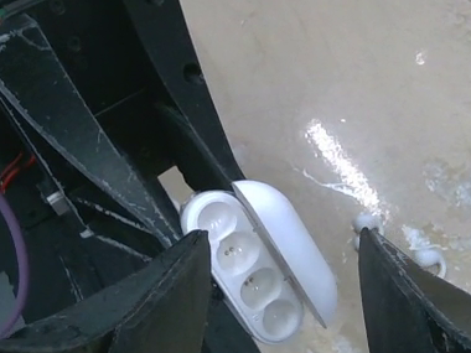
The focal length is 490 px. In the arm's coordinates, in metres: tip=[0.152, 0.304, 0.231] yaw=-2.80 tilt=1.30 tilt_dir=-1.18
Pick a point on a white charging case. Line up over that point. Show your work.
White charging case: pixel (270, 269)
Spot straight below the gripper: (299, 262)
Gap right in the image ≈ -0.011 m
Gap up in the image ≈ -0.001 m
Image right, in the arm's axes = (cos(yaw), sin(yaw)) = (cos(-2.80), sin(-2.80)) = (-0.942, -0.335)
Image up, in the arm's axes = (-sin(yaw), cos(yaw)) = (0.335, -0.942)
Move = gap right × image right + gap up × image up = -0.011 × (-0.942, -0.335) + (-0.001) × (0.335, -0.942) = (0.010, 0.005) m
Goal = tip + move = (0.152, 0.304) + (0.010, 0.005) = (0.162, 0.309) m
Distance to move = √(0.010² + 0.005²) = 0.011 m
Lined up before moving (within 0.02 m)? 0.011 < 0.02, so yes
